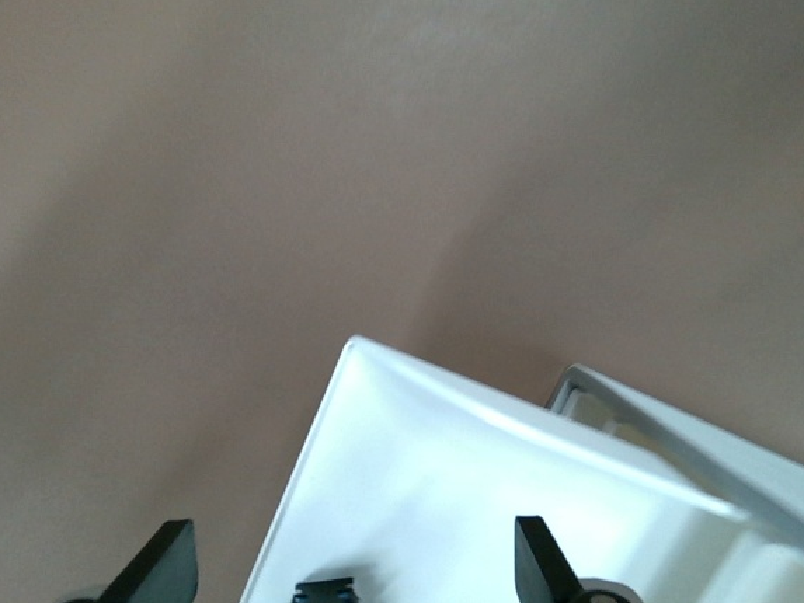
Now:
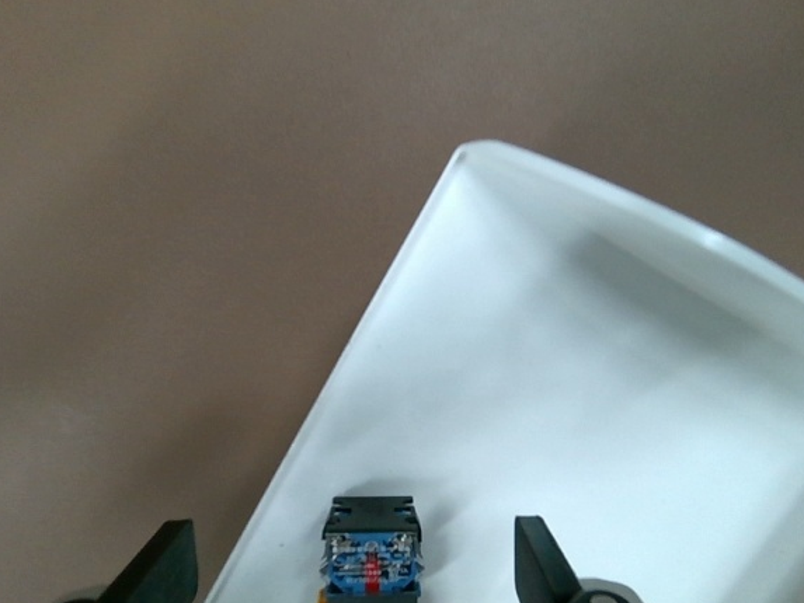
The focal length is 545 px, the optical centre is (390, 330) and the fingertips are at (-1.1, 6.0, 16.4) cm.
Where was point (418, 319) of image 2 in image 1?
[341, 455]
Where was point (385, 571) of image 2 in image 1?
out of view
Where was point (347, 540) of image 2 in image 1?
out of view
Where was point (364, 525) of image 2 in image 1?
out of view
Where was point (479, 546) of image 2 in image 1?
out of view
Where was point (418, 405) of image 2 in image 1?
[350, 514]
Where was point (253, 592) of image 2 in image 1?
out of view
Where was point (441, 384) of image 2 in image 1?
[365, 497]
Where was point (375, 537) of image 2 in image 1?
out of view
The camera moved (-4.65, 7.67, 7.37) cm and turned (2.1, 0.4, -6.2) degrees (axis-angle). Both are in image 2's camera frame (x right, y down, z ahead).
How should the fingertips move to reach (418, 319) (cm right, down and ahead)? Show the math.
Same point in image 1: (341, 455)
Lens distortion: small
With the camera's turn undone = (341, 455) rotated by (-2.1, -0.4, 6.2) degrees = (322, 470)
Disparity in y = 470 − 319 = 151 px
Pixels from centre = 470 − 330 = 140 px
Depth = (focal length × move down − pixels from centre × move ahead) / disparity = (545 × 7.67 − 140 × 7.37) / 151 = (4180.15 − 1031.8) / 151 = 3148.35 / 151 = 20.8 cm
Right of the camera = (x − centre x) × depth / focal length = (418 − 390) × 20.8 / 545 = 1.1 cm
Down from the camera = (y − centre y) × depth / focal length = (319 − 330) × 20.8 / 545 = -0.4 cm
Offset = (right, down, depth) − fingertips = (1.1, -0.4, 20.8) − (-1.1, 6.0, 16.4) = (2.2, -6.4, 4.4) cm
Would closing now pinch that exact spot? no
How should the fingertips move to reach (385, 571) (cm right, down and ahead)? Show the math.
Same point in image 1: out of view, so can't triangulate
Depth by eye ≈ 19.9 cm
Right of the camera = (x − centre x) × depth / focal length = (385 − 390) × 19.9 / 545 = -0.2 cm
Down from the camera = (y − centre y) × depth / focal length = (571 − 330) × 19.9 / 545 = 8.8 cm
Offset = (right, down, depth) − fingertips = (-0.2, 8.8, 19.9) − (-1.1, 6.0, 16.4) = (0.9, 2.8, 3.5) cm
Would closing now pinch that exact spot? no
